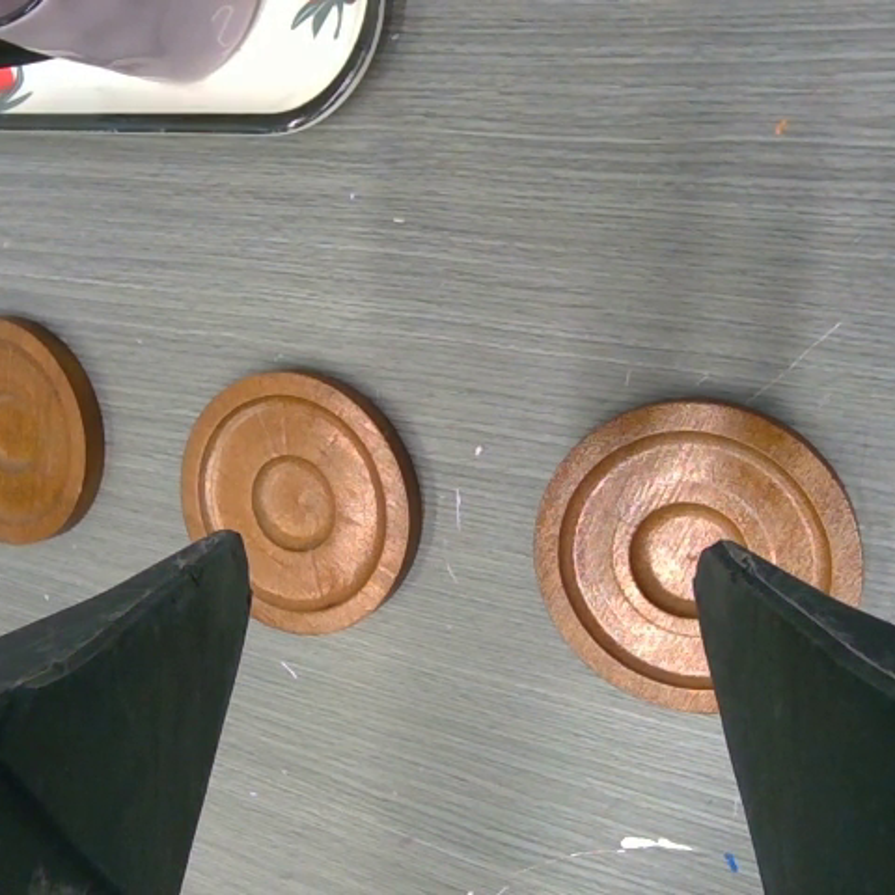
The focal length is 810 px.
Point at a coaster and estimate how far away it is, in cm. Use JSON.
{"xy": [690, 476], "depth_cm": 26.9}
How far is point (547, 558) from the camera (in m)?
0.292
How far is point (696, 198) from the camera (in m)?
0.263
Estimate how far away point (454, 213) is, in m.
0.294
